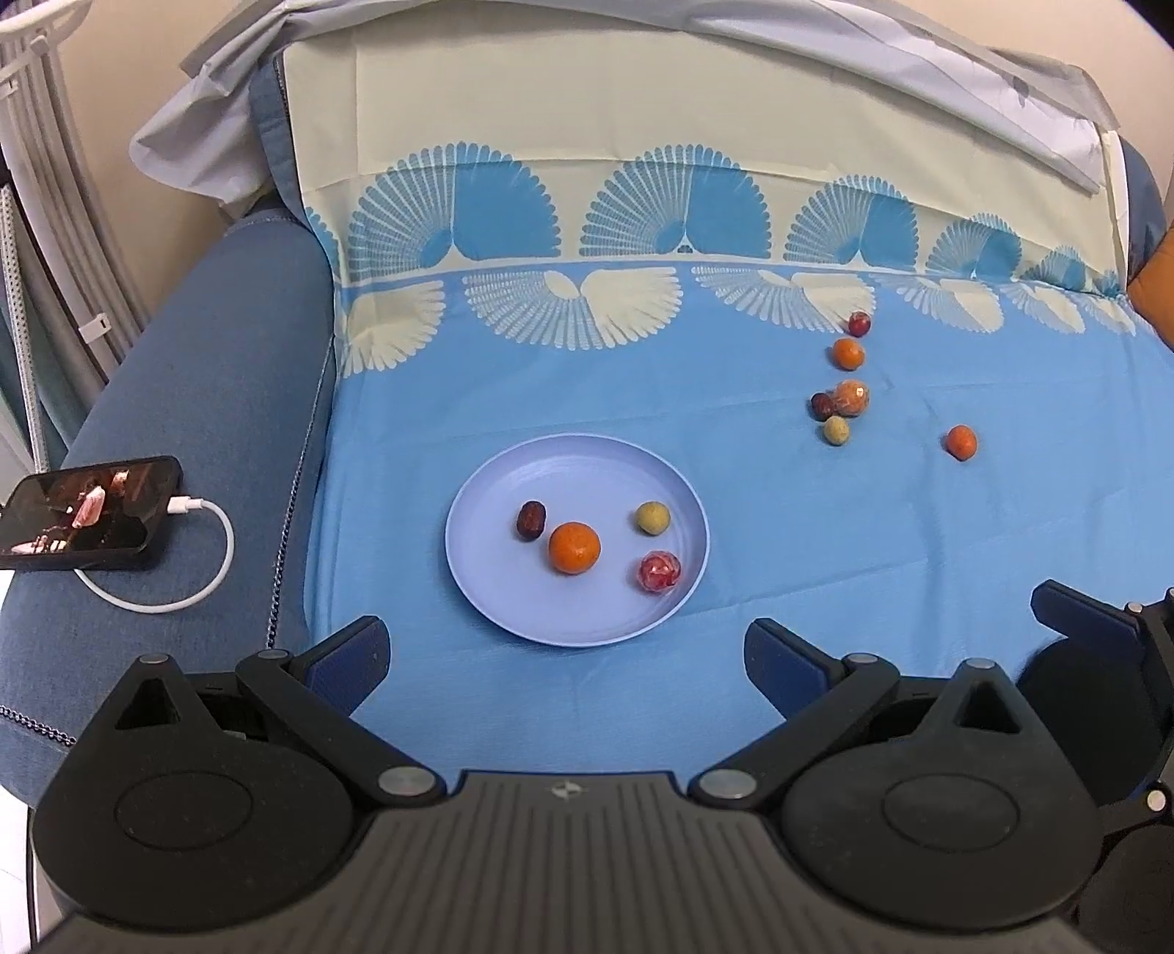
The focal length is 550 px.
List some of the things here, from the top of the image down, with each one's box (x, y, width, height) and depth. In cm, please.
- blue sofa: [0, 203, 335, 603]; 37.3 cm
- red round fruit: [847, 311, 25, 27]; 59.5 cm
- orange fruit: [831, 338, 34, 33]; 55.3 cm
- red round fruit: [809, 392, 26, 31]; 51.1 cm
- green round fruit: [823, 416, 27, 30]; 48.3 cm
- orange fruit: [945, 425, 32, 36]; 46.5 cm
- purple plate: [445, 434, 265, 213]; 45.9 cm
- dark brown date: [516, 500, 30, 42]; 41.9 cm
- green round fruit: [635, 501, 36, 35]; 41.9 cm
- orange fruit: [548, 522, 53, 53]; 38.9 cm
- red round fruit: [638, 550, 44, 43]; 37.8 cm

